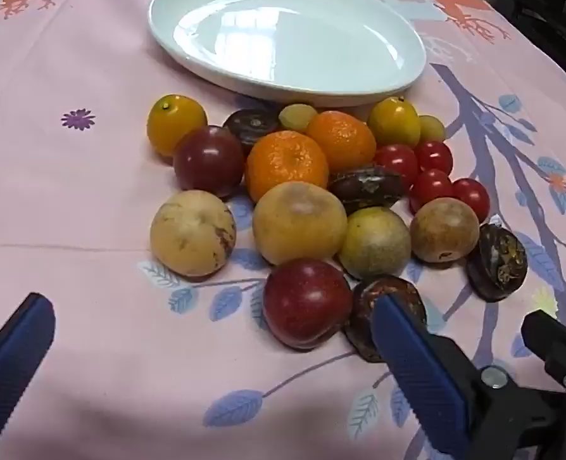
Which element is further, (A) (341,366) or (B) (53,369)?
(A) (341,366)

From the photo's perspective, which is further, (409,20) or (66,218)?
(409,20)

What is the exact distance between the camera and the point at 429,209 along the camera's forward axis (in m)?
0.203

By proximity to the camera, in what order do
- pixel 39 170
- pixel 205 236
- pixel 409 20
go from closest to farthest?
pixel 205 236 < pixel 39 170 < pixel 409 20

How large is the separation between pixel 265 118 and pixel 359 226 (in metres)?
0.098

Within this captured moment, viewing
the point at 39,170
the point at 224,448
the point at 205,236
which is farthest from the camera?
the point at 39,170

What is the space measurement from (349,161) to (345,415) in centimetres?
13.7

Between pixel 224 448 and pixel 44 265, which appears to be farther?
pixel 44 265

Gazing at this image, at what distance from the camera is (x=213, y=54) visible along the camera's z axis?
30.1 centimetres

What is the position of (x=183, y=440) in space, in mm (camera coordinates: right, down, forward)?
(-37, 88, 141)

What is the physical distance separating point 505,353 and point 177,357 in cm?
17.8

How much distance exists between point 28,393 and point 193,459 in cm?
7.8

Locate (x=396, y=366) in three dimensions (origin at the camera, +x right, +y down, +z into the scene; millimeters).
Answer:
(32, 37, 99)

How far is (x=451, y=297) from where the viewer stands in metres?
0.209

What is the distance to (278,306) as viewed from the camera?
157 millimetres

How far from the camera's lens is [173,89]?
0.889 feet

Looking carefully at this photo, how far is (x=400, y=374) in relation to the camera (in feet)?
0.314

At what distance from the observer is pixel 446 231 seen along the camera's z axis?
0.195 metres

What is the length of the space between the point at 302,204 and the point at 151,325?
8.9 centimetres

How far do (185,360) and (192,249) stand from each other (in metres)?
0.050

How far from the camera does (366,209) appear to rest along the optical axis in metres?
0.203

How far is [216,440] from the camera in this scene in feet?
0.473

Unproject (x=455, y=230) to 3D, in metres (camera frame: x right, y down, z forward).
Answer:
(0.093, 0.002, 0.195)
